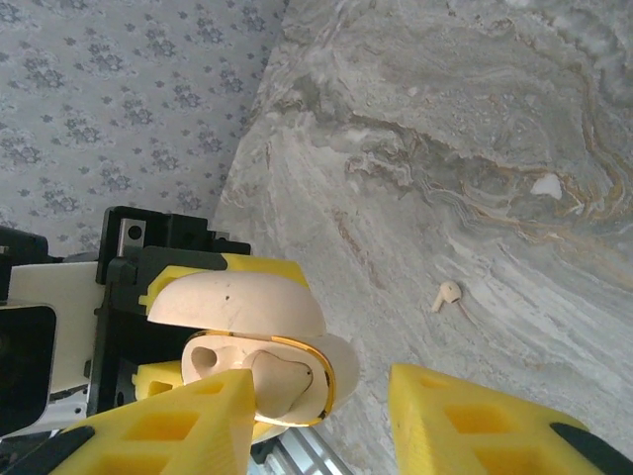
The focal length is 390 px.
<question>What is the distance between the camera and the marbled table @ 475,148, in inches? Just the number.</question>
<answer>13.1</answer>
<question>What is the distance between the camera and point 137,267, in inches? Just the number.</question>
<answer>5.8</answer>
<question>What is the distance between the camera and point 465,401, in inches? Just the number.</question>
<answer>2.8</answer>
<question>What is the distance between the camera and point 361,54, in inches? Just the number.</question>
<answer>18.8</answer>
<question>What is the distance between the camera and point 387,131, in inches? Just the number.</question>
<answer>16.4</answer>
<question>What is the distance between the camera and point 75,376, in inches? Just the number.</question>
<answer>6.2</answer>
